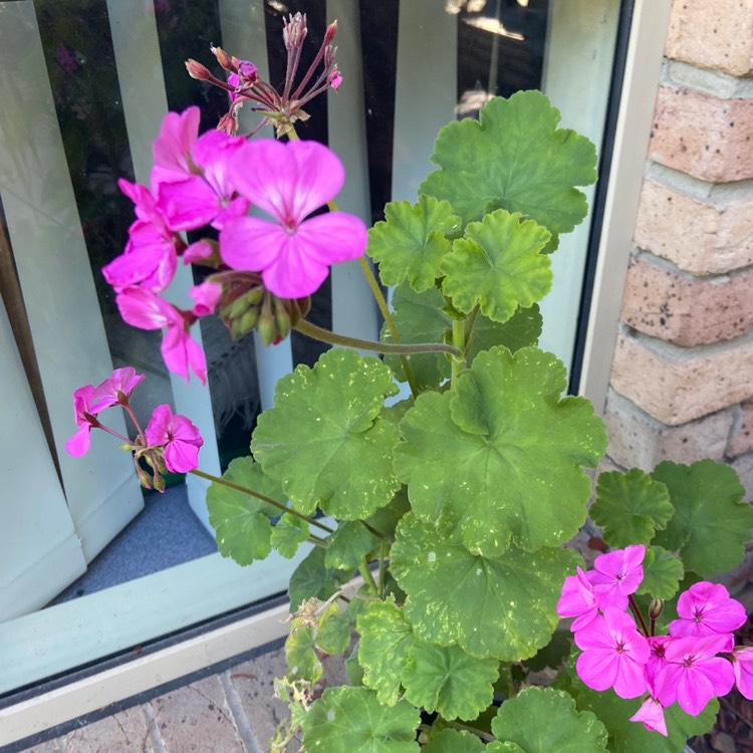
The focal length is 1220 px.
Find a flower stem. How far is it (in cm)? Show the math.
Pixel: (371, 343)
Edges: (293, 327), (462, 353)
Span in pixels = sqrt((462 - 293)**2 + (353 - 327)**2) = 171 px
Actual span ~ 5.6 cm
Distance = focal length * actual span / span in pixels = 1220 * 5.6 / 171 = 40.0 cm
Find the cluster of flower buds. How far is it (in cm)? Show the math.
Pixel: (264, 91)
Edges: (194, 77), (334, 61)
Span in pixels = sqrt((334 - 194)**2 + (77 - 61)**2) = 141 px
Actual span ~ 5.2 cm
Distance = focal length * actual span / span in pixels = 1220 * 5.2 / 141 = 45.0 cm
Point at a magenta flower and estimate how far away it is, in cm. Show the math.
Pixel: (290, 207)
Edges: (280, 143), (300, 297)
Span in pixels = sqrt((300 - 280)**2 + (297 - 143)**2) = 155 px
Actual span ~ 4.5 cm
Distance = focal length * actual span / span in pixels = 1220 * 4.5 / 155 = 35.4 cm
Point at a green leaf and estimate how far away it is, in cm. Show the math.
Pixel: (503, 454)
Edges: (411, 500), (591, 408)
Span in pixels = sqrt((591 - 411)**2 + (500 - 408)**2) = 202 px
Actual span ~ 7.9 cm
Distance = focal length * actual span / span in pixels = 1220 * 7.9 / 202 = 47.7 cm
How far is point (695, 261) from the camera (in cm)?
63.8
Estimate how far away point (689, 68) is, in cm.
60.5
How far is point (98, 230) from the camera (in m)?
0.648
